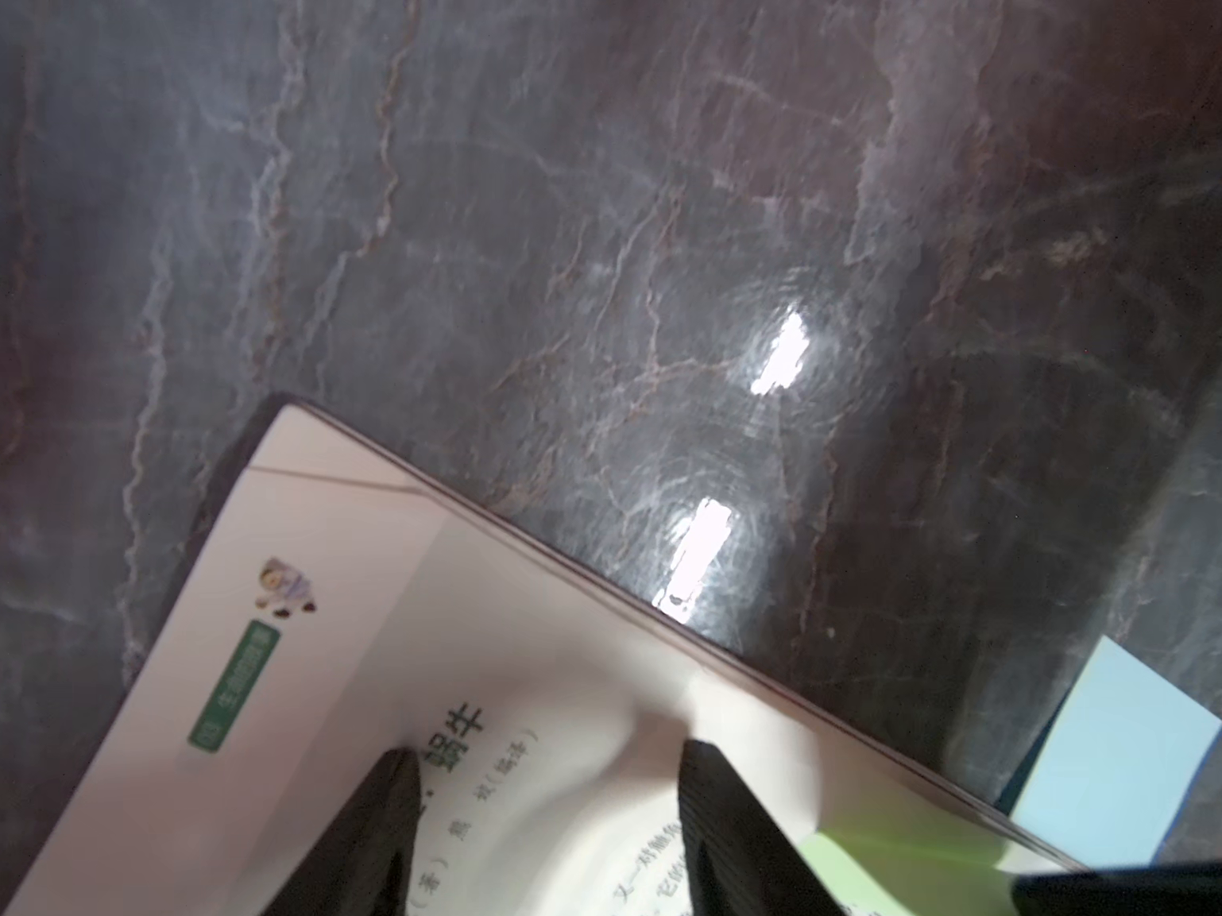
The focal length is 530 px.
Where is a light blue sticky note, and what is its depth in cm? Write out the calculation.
Location: (1114, 755)
Edge pixels: (1059, 850), (1169, 683)
Apparent size = sqrt((1169 - 1059)**2 + (850 - 683)**2) = 200 px
Actual size ~ 4.8 cm
Distance from the camera = focal length * actual size / apparent size = 530 * 4.8 / 200 = 12.7 cm
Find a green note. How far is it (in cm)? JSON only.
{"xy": [890, 862], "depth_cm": 12.0}
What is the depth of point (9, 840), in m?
0.09
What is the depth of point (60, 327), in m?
0.08
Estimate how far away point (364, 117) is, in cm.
8.2
